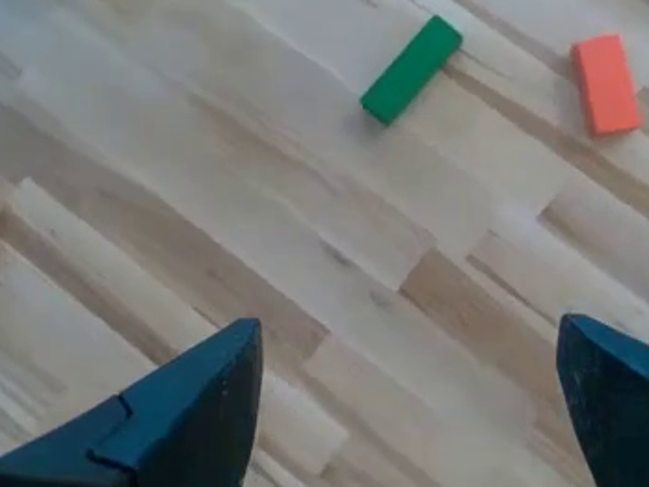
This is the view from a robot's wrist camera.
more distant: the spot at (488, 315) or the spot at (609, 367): spot at (488, 315)
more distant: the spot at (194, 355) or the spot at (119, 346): spot at (119, 346)
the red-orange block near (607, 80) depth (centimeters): 36.5
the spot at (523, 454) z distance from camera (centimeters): 37.3
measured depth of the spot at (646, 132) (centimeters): 37.5
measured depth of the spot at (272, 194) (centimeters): 40.3
